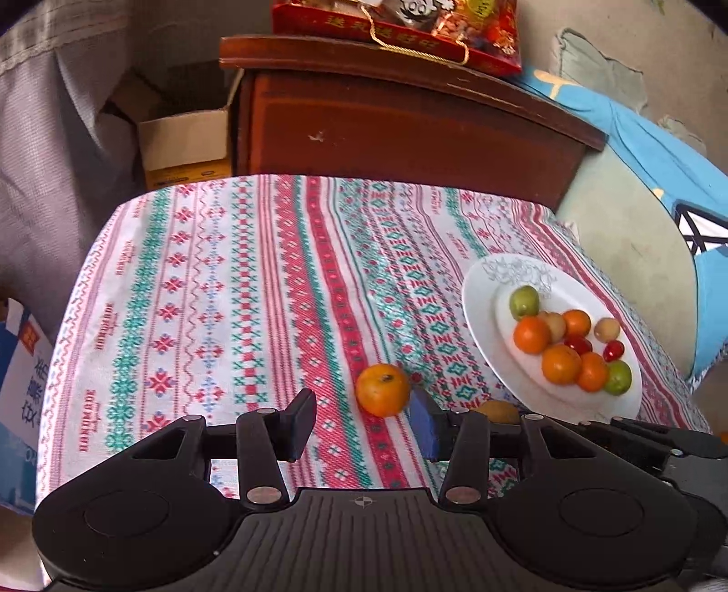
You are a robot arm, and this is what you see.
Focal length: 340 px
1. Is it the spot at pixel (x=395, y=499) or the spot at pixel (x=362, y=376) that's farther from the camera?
The spot at pixel (x=362, y=376).
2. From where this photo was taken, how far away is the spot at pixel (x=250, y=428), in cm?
9.1 centimetres.
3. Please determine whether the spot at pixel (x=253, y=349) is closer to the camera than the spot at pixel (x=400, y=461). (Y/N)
N.
